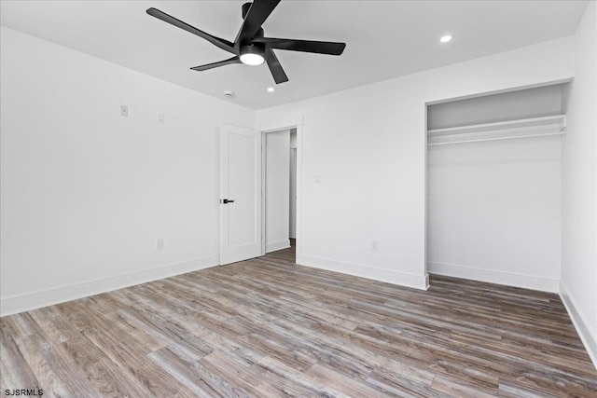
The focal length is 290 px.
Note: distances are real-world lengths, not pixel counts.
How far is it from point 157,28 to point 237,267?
310 cm

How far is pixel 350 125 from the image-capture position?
4023mm

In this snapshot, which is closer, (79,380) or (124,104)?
(79,380)

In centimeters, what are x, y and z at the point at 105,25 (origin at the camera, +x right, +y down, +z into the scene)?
(-166, -150, 252)

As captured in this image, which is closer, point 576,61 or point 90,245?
point 576,61

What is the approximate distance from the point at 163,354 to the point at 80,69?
2950 mm

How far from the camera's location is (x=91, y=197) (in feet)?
10.3

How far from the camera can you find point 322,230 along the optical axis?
4.32 m

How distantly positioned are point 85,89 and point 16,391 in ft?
9.02

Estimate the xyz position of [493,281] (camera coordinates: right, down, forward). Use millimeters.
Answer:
(2373, 997, 3545)

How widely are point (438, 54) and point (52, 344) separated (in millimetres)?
4205

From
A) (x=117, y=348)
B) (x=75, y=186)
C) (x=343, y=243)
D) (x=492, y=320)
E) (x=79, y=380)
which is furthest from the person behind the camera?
(x=343, y=243)

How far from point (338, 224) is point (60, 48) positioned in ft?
12.1

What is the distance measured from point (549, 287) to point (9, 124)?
18.6 ft

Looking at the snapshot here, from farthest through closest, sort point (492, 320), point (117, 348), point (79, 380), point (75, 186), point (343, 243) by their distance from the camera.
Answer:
point (343, 243), point (75, 186), point (492, 320), point (117, 348), point (79, 380)

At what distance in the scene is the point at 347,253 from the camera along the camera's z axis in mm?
4059

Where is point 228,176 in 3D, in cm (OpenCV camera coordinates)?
(-108, -34, 448)

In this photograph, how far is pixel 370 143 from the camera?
3.84 metres

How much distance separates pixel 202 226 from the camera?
429 cm

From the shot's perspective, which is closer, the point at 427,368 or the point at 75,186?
the point at 427,368

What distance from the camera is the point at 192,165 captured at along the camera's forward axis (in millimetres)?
4121

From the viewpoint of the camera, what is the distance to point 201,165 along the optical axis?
4.23 meters

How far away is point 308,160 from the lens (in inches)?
175
